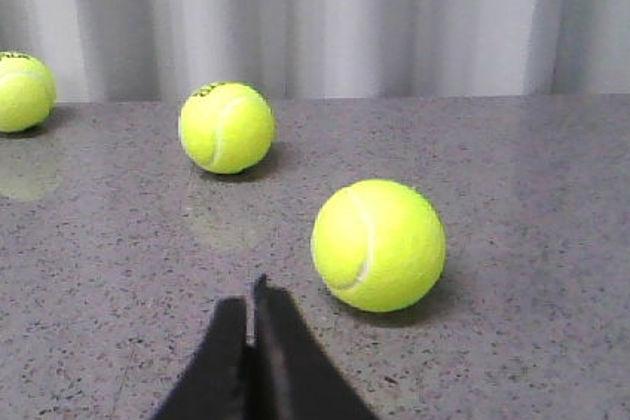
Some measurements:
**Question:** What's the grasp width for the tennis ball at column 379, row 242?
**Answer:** 6.7 centimetres

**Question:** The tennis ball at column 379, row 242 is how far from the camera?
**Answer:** 35.1 centimetres

